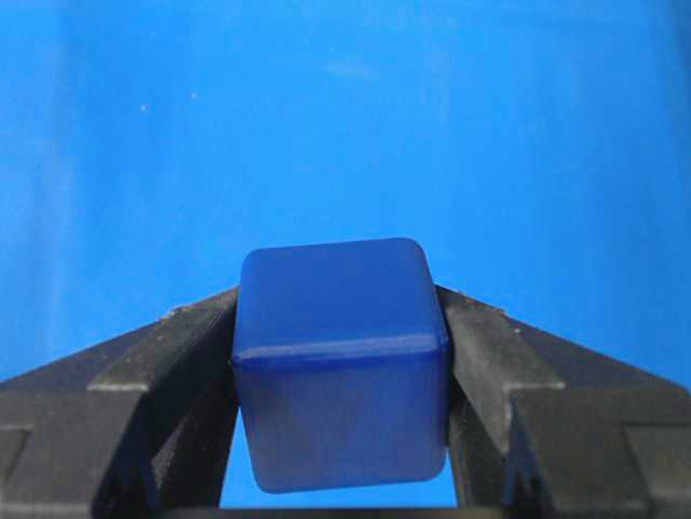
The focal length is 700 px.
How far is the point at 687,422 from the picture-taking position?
0.08 meters

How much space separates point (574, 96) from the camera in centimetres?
46.1

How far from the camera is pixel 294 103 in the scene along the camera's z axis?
17.17 inches

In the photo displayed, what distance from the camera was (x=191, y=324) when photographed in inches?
4.65

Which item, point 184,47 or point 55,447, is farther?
point 184,47

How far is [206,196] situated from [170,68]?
0.283ft

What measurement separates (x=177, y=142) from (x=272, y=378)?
328mm

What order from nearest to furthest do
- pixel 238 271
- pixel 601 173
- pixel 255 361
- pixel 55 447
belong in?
1. pixel 55 447
2. pixel 255 361
3. pixel 238 271
4. pixel 601 173

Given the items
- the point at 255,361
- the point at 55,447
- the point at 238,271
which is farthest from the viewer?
the point at 238,271

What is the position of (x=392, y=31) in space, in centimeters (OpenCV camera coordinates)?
(3.3, -15.4, 45.9)

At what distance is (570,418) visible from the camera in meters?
0.08

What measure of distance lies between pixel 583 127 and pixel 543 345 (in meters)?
0.39

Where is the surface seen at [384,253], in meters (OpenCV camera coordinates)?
(0.008, -0.003, 0.135)

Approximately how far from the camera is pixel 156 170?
0.41m

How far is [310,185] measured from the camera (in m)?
0.42

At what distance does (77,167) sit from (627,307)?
0.34m

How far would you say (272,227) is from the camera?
41.1 centimetres

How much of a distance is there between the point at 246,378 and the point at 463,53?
392 millimetres

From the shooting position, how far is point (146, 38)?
1.421 ft

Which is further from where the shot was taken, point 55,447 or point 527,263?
point 527,263

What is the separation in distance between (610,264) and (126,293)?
11.39 inches

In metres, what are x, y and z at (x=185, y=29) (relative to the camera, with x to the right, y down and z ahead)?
(-0.098, -0.149, 0.439)

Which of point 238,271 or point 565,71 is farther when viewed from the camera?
point 565,71
